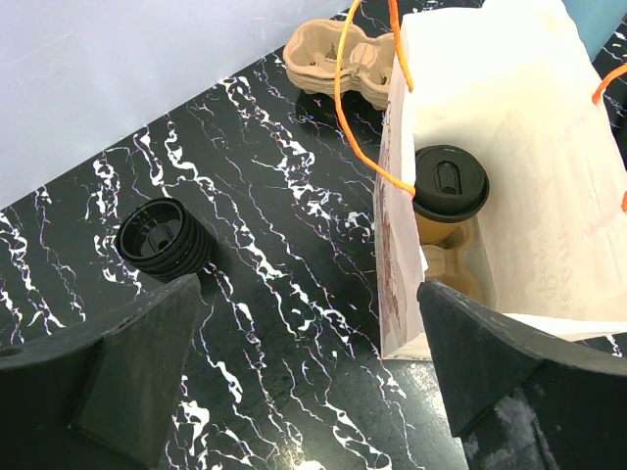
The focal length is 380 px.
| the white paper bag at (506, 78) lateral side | Right. |
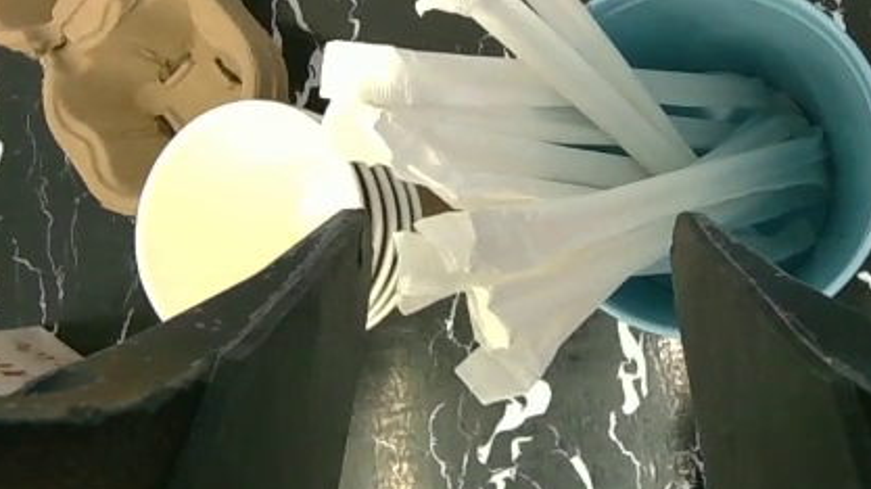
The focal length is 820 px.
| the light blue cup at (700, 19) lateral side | Right. |
